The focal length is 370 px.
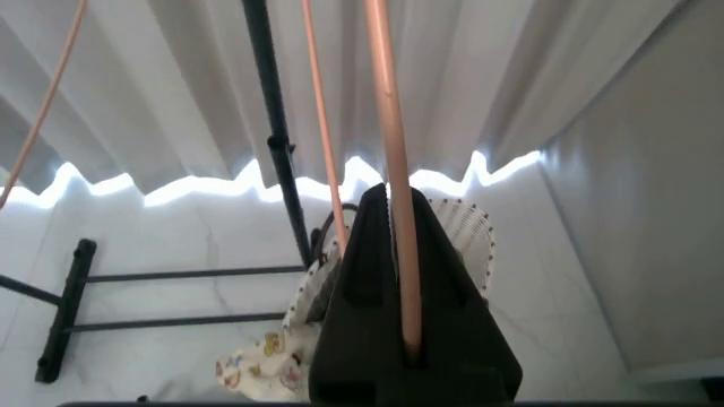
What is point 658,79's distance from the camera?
3.122 ft

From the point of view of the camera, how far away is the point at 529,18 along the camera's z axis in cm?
85.4

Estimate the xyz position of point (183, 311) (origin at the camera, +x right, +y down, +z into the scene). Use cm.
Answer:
(-52.5, 32.5, 107.9)

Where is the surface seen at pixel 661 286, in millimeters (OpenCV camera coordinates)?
(804, 226, 965)

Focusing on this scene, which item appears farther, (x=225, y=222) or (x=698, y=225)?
(x=225, y=222)

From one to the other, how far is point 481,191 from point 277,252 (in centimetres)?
73.7

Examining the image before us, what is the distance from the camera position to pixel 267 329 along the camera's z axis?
1066 mm

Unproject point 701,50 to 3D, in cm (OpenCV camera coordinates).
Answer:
(80.6, -35.9, 85.5)

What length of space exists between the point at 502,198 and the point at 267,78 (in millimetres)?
1100

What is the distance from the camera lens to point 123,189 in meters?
1.23

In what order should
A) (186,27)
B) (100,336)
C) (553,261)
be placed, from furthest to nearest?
(553,261)
(100,336)
(186,27)

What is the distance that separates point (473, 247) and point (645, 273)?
0.57 m

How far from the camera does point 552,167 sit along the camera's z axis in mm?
1334

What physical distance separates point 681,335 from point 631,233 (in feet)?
0.92

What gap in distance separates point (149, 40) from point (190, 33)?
9.4 cm

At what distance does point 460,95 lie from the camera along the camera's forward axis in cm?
102.6

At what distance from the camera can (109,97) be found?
946 mm

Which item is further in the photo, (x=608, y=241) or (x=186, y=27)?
(x=608, y=241)

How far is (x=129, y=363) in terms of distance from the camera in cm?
100.1

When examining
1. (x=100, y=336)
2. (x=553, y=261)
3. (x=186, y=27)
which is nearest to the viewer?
(x=186, y=27)

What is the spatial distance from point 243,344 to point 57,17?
0.90 m

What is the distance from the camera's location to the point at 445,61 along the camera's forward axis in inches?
36.70

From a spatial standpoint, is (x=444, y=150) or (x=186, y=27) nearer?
(x=186, y=27)
